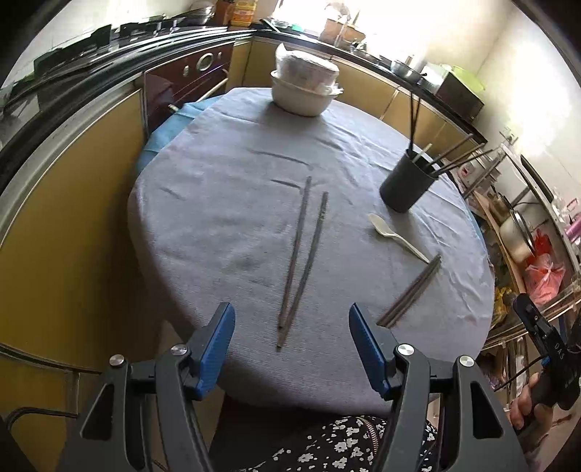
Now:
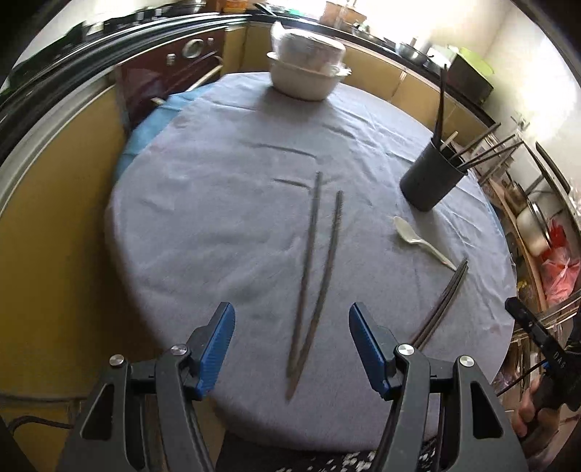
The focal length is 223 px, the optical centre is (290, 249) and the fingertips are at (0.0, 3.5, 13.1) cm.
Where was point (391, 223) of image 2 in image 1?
[368, 219]
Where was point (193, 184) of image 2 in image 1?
[205, 179]
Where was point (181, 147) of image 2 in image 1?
[195, 149]
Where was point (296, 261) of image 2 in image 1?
[287, 242]
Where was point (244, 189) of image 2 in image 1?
[246, 186]
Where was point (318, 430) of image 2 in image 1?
[303, 381]
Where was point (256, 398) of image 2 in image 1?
[251, 346]
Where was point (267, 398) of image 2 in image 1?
[260, 347]
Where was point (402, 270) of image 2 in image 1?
[377, 257]
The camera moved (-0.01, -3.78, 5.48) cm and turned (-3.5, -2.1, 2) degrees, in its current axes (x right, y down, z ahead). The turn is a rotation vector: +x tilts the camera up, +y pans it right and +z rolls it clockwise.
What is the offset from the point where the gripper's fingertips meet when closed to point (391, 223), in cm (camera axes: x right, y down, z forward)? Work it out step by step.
Match in image 1: (368, 219)
Lens distortion: small
Corrected for the turn = (368, 219) rotated by (3.5, 2.1, -2) degrees = (377, 202)
Parallax in y = 202 − 223 = -21 px
Pixels from centre = 202 − 249 = -47 px
Depth = (focal length × move down − pixels from centre × move ahead) / parallax = (223 × (-3.78) − (-47) × 5.48) / (-21) = (-842.94 − (-257.56)) / (-21) = -585.38 / (-21) = 27.9 cm
Right of the camera ≈ 13.7 cm
Down from the camera ≈ -3.5 cm
From the fingertips = (right, down, depth) − fingertips = (13.7, -3.5, 27.9) − (0.0, 3.5, 13.1) = (13.7, -7.0, 14.8) cm
Between the fingers? no
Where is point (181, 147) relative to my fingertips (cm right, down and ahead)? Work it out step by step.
Match in image 1: (195, 149)
Lens distortion: too large to triangulate
Depth ≈ 26.1 cm
Right of the camera ≈ -15.1 cm
Down from the camera ≈ -14.1 cm
From the fingertips = (right, down, depth) − fingertips = (-15.1, -14.1, 26.1) − (0.0, 3.5, 13.1) = (-15.1, -17.6, 13.0) cm
Between the fingers? no
